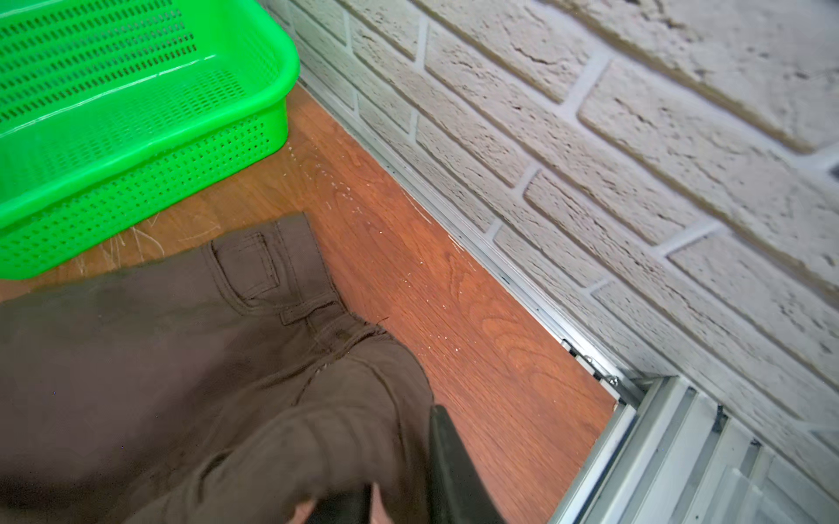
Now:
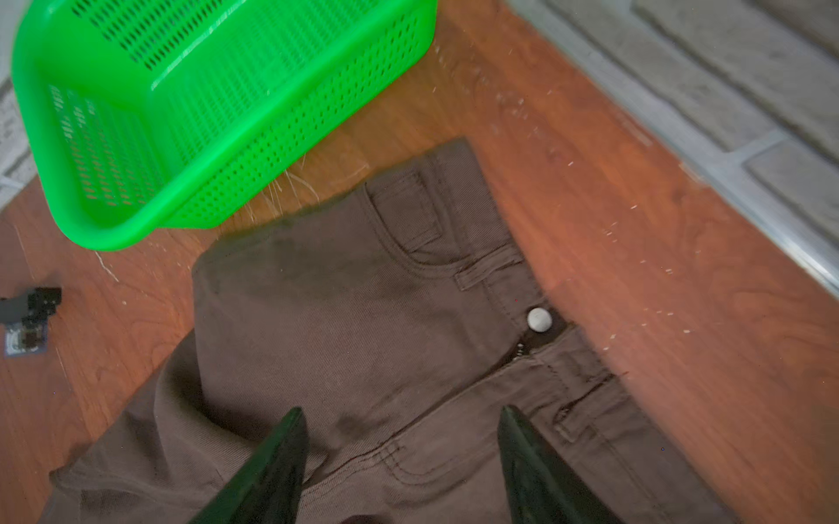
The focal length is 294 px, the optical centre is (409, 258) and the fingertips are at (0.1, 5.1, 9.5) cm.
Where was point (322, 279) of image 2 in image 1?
[145, 322]
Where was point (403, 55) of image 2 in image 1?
[257, 146]
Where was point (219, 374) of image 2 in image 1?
out of view
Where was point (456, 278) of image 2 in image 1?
[281, 316]
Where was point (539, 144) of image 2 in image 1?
[360, 218]
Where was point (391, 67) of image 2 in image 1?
[246, 153]
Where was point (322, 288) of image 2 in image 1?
[142, 330]
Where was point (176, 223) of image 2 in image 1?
out of view
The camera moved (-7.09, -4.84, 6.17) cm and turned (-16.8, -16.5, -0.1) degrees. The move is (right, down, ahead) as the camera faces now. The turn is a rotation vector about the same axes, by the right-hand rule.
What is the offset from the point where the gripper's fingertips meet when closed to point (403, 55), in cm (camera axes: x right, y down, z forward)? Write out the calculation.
Match in image 1: (257, 146)
Lens distortion: small
With the camera's turn undone = (257, 146) rotated by (16.8, 16.5, 0.1) degrees = (338, 51)
Shift in x = 338 − 403 = -65 px
Pixels from centre = 338 − 409 = -71 px
Depth = (focal length × move right − pixels from centre × move ahead) / shift = (294 × (-7.09) − (-71) × 6.17) / (-65) = (-2084.46 − (-438.07)) / (-65) = -1646.39 / (-65) = 25.3 cm
Right of the camera ≈ -0.5 cm
Down from the camera ≈ -16.4 cm
Offset = (right, down, depth) − fingertips = (-0.5, -16.4, 25.3) − (0.1, 5.1, 9.5) = (-0.6, -21.5, 15.8) cm
Between the fingers? no
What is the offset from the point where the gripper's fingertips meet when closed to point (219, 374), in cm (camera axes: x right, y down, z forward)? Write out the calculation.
Match in image 1: out of view, so can't triangulate
Depth ≈ 24.8 cm
Right of the camera ≈ -16.0 cm
Down from the camera ≈ 9.1 cm
Offset = (right, down, depth) − fingertips = (-16.0, 9.1, 24.8) − (0.1, 5.1, 9.5) = (-16.1, 4.0, 15.3) cm
Between the fingers? no
